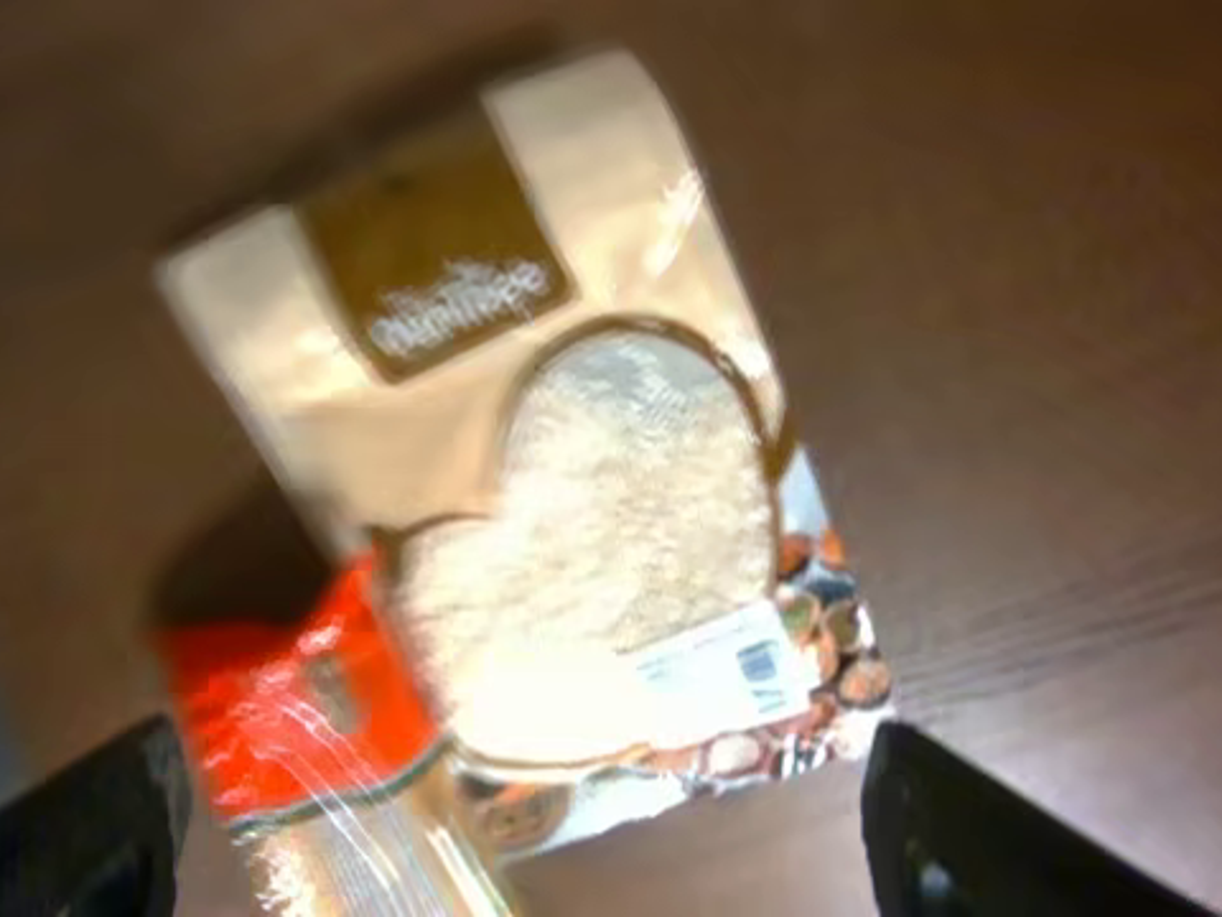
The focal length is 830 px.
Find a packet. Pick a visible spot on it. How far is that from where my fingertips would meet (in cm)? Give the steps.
Where the fingertips would meet: at (525, 759), depth ≈ 9.5 cm
Packet: at (474, 332), depth ≈ 25.2 cm
Ahead = object depth - fingertip depth = 25.2 - 9.5 = 15.7 cm
Right of the fingertips ≈ -1.6 cm
Down from the fingertips ≈ -7.2 cm
Distance = √(ahead² + right² + down²) = √(15.7² + (-1.6)² + (-7.2)²) = 17.3 cm
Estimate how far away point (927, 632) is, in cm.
28.1
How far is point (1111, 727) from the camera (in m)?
0.281
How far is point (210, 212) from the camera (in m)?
0.279
